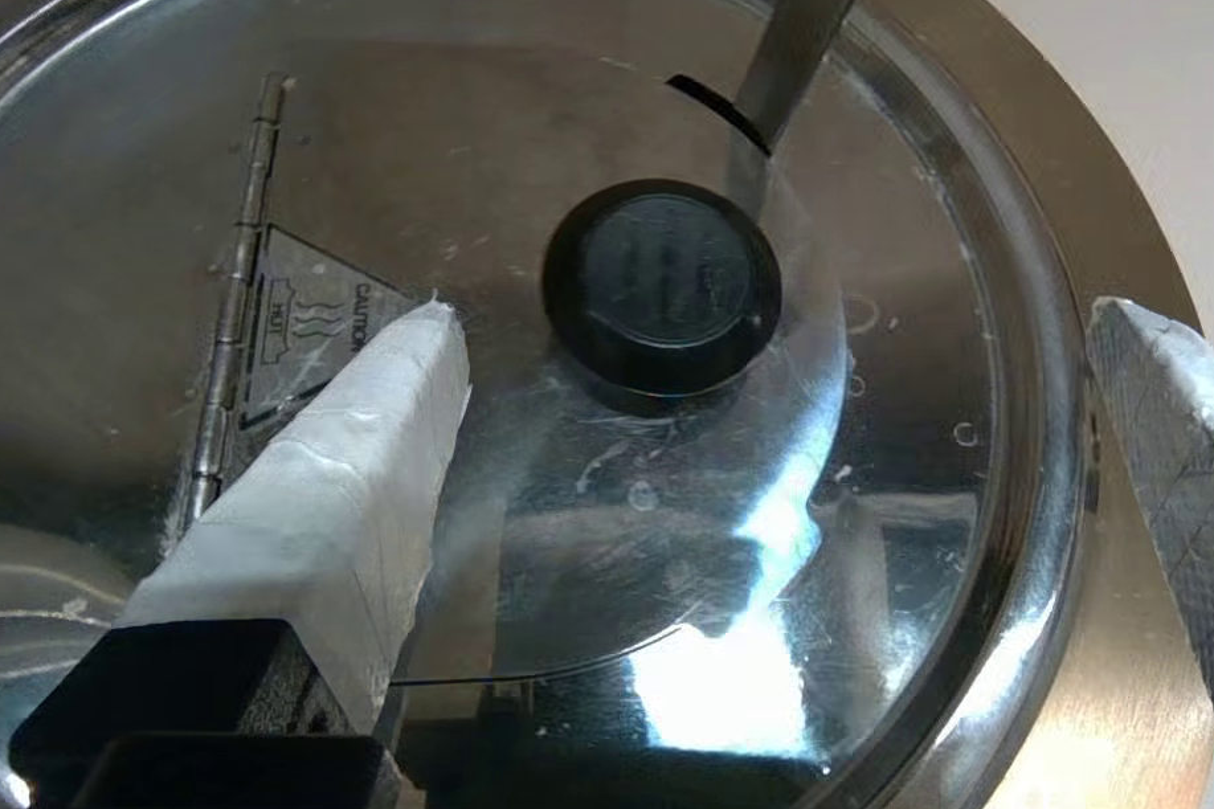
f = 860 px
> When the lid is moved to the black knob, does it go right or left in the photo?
right
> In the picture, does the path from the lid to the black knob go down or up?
down
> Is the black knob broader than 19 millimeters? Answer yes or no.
yes
